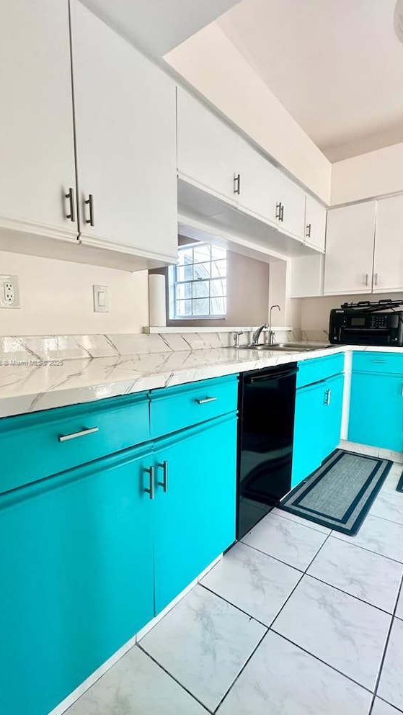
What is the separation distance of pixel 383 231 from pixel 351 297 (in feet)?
2.12

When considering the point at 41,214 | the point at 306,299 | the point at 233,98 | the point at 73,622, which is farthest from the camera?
the point at 306,299

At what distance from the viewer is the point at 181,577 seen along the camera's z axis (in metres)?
1.20

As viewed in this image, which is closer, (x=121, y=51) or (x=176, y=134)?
(x=121, y=51)

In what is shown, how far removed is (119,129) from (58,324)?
2.63 ft

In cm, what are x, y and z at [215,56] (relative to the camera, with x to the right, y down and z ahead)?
(6, -145, 159)

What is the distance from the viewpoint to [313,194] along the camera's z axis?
268cm

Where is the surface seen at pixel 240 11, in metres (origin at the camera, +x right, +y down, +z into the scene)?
(0.20, -1.78, 1.70)

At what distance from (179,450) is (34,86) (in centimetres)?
124

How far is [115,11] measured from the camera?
3.69ft

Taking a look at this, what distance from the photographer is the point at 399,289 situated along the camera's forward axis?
2726mm

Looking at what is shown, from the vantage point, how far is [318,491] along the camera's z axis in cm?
216

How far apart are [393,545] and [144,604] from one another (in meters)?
1.31

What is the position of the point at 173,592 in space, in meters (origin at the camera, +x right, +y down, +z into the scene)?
(-0.10, 0.87, 1.18)

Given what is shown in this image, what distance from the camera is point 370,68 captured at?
2.12m

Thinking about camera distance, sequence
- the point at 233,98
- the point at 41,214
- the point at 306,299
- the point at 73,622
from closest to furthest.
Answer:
1. the point at 73,622
2. the point at 41,214
3. the point at 233,98
4. the point at 306,299

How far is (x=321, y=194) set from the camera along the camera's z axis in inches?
110

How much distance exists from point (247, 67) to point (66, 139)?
1331 mm

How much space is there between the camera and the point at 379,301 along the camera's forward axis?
9.66ft

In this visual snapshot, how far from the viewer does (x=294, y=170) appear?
2329 mm

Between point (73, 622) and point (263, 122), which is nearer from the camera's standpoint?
point (73, 622)

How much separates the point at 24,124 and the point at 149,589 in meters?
1.53

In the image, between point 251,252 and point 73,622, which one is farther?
point 251,252
